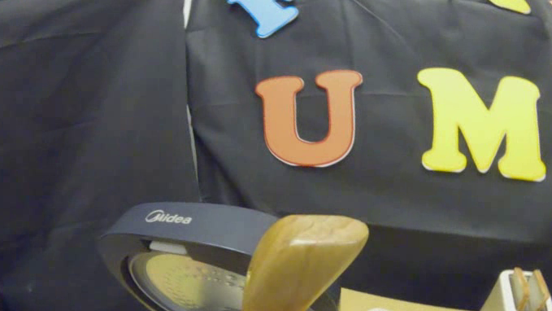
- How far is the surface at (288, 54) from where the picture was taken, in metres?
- 0.768 m
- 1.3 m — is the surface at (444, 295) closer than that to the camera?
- yep
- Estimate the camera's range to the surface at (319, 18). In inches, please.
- 27.7 in
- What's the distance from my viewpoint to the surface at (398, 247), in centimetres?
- 62.0 cm
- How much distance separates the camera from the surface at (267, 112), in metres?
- 0.797 m
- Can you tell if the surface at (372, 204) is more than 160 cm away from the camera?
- nope
